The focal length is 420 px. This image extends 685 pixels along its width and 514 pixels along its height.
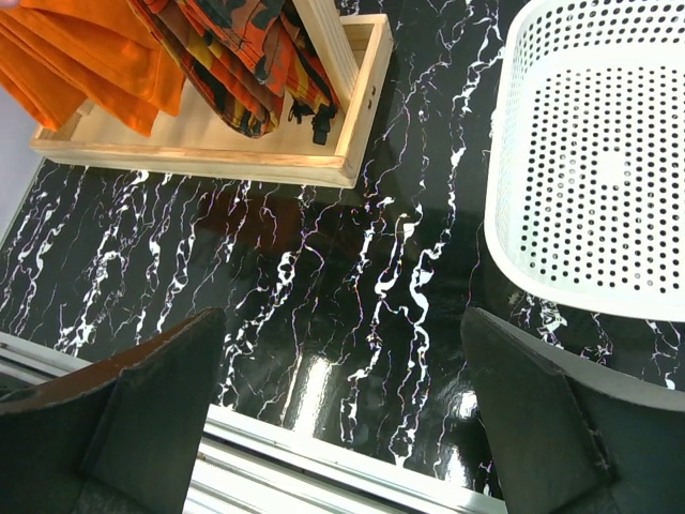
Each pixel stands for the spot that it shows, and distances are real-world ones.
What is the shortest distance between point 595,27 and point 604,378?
535 mm

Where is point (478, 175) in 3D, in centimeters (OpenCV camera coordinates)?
(15.7, -10.2, 49.6)

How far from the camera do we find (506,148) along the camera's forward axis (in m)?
0.436

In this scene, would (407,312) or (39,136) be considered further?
(39,136)

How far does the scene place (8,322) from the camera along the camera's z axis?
63.9 cm

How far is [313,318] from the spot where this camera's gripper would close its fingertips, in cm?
35.3

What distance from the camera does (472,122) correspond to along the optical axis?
0.521m

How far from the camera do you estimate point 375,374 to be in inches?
17.94

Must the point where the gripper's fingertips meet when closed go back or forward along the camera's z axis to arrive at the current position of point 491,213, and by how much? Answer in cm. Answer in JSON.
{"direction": "forward", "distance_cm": 23.6}

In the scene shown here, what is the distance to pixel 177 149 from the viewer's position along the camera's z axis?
0.582 metres

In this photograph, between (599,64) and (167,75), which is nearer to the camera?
(599,64)

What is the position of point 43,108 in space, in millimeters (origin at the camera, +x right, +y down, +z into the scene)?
(-346, -174, 473)

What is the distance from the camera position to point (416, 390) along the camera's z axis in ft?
1.436

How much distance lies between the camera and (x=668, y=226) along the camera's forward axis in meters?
0.412

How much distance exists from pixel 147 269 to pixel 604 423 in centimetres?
61.9

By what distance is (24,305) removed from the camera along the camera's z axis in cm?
64.1

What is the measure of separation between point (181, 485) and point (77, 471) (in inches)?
1.94

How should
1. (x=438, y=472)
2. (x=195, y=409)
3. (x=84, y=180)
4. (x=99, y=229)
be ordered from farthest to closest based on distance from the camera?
(x=84, y=180) → (x=99, y=229) → (x=438, y=472) → (x=195, y=409)

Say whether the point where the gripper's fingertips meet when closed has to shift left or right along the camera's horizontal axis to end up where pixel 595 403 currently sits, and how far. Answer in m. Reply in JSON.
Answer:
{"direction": "right", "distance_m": 0.044}

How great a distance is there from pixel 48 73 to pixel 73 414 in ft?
1.815

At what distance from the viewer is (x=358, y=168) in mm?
533

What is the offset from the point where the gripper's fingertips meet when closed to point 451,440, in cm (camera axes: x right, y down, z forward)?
(10.5, 15.8, 26.4)

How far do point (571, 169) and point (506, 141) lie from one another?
0.091 meters

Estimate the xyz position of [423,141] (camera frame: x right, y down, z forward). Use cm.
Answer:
(9.7, -15.2, 53.2)

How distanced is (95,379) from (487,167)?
19.13 inches

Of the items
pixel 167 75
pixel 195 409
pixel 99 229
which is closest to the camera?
pixel 195 409

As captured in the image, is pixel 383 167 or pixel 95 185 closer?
pixel 383 167
